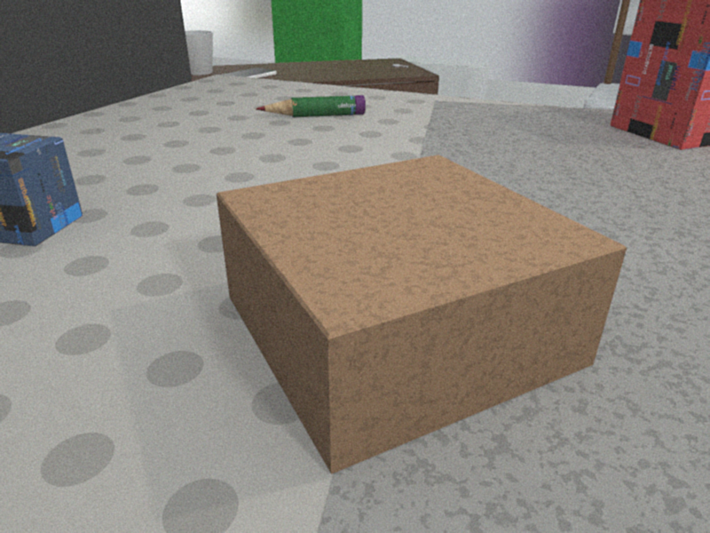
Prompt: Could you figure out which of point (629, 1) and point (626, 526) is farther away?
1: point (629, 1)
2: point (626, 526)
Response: 1

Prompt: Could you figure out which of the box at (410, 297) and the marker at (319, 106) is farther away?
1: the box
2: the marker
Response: 2

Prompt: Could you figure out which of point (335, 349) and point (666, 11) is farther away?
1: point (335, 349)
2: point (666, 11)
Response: 2

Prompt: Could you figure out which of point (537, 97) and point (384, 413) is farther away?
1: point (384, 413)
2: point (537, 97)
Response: 2

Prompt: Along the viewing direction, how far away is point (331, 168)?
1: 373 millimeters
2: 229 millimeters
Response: 1

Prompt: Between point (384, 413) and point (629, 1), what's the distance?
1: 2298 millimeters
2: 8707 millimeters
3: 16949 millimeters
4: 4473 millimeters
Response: 1

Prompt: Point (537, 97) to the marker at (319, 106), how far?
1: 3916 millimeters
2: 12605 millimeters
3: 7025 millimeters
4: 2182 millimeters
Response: 1

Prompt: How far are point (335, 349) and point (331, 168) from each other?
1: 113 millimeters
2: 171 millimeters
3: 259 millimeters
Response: 3

